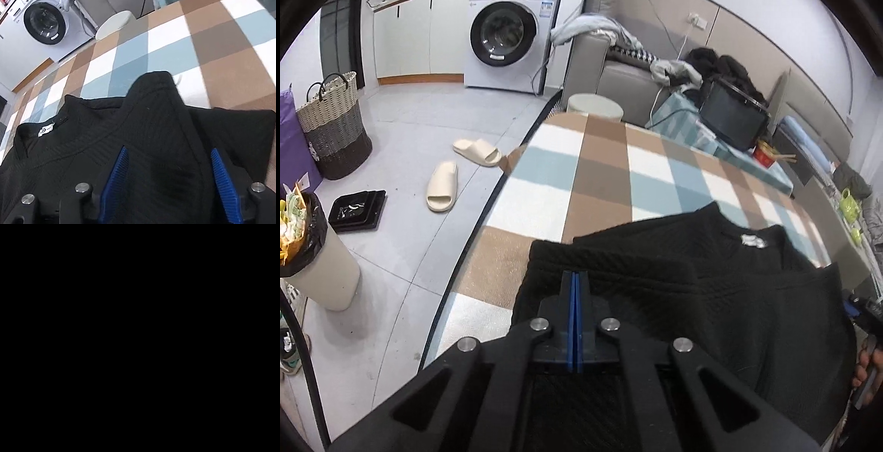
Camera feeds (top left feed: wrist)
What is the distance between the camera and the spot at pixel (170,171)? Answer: 13.9 centimeters
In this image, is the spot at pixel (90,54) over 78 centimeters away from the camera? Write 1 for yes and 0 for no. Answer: 0
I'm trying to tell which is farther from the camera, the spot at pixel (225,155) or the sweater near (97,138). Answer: the sweater near (97,138)
